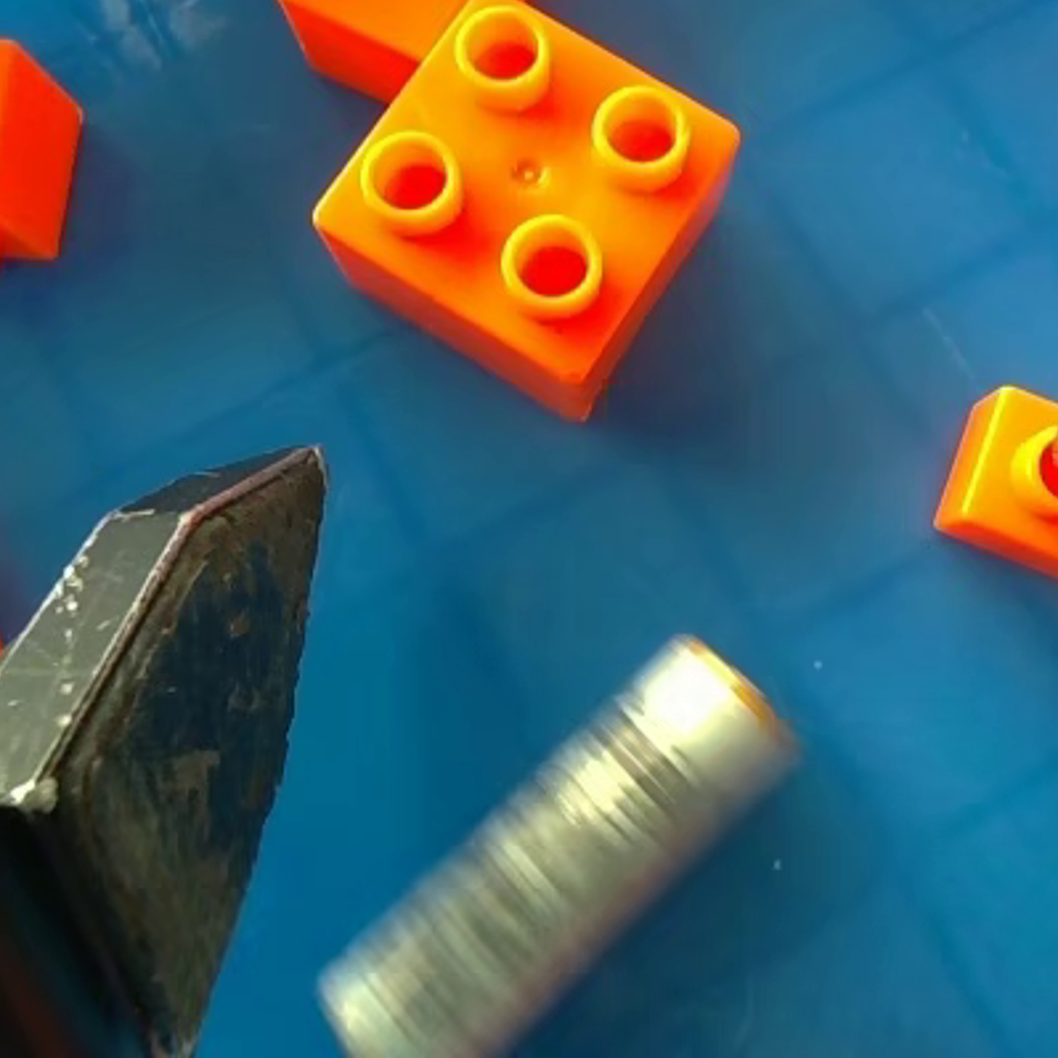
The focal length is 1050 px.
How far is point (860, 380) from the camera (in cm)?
11.8
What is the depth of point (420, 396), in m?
0.116
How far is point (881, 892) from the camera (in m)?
0.107
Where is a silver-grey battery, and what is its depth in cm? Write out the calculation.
Location: (563, 857)
Endpoints: (496, 811), (615, 936)
Size in the image = √((615 - 496)² + (936 - 811)²) = 173 px
True size ≈ 1.6 cm
Distance from the camera = focal length · true size / size in the image = 1050 · 1.6 / 173 = 9.7 cm
